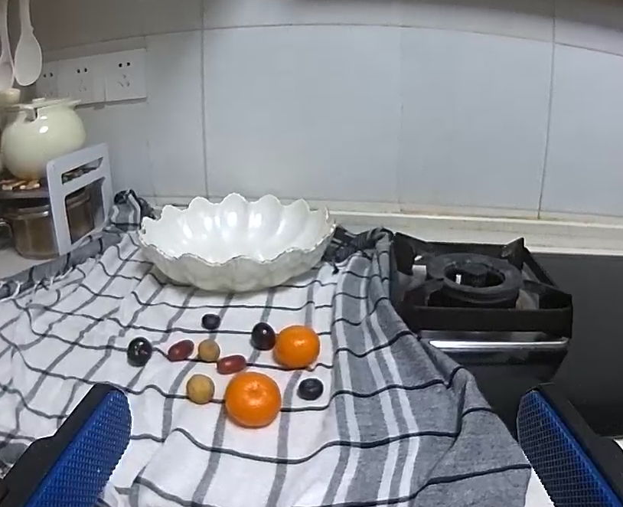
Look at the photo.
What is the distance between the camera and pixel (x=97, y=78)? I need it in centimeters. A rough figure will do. around 76cm
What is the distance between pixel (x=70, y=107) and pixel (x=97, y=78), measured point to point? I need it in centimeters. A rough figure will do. around 9cm
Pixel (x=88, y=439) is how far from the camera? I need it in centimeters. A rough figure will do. around 9cm
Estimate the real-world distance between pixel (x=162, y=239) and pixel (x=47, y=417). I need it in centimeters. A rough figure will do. around 37cm
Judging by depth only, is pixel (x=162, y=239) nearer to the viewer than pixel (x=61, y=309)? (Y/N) N
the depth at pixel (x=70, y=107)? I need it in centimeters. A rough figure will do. around 70cm
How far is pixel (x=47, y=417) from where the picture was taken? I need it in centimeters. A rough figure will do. around 36cm
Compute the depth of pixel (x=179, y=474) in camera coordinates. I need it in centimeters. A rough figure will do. around 32cm
